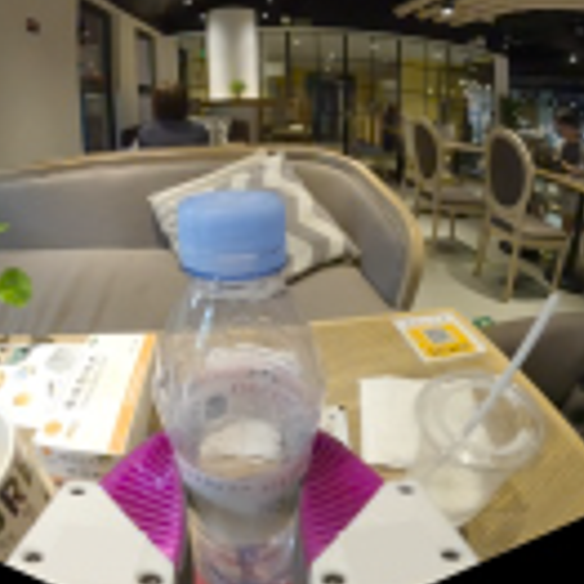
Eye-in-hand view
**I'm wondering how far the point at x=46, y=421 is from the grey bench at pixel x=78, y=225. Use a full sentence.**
Taking depth into account, the grey bench at pixel x=78, y=225 and the point at x=46, y=421 are 1215 mm apart.

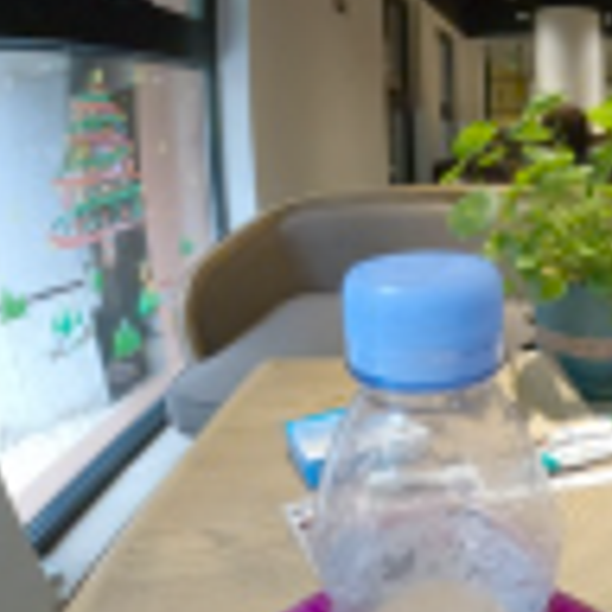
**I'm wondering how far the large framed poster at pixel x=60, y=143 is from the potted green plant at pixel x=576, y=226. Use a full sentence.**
Taking depth into account, the potted green plant at pixel x=576, y=226 and the large framed poster at pixel x=60, y=143 are 1089 mm apart.

